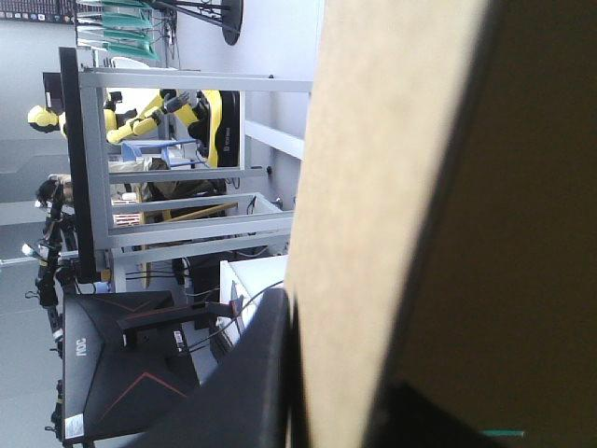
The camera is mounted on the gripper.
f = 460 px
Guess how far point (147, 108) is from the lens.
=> 11 feet
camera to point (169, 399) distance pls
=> 4 feet
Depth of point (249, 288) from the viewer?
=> 5 feet
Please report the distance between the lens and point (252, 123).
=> 9 feet
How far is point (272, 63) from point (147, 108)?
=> 4 feet
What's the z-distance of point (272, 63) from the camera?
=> 8 feet
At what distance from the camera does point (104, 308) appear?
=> 5 feet
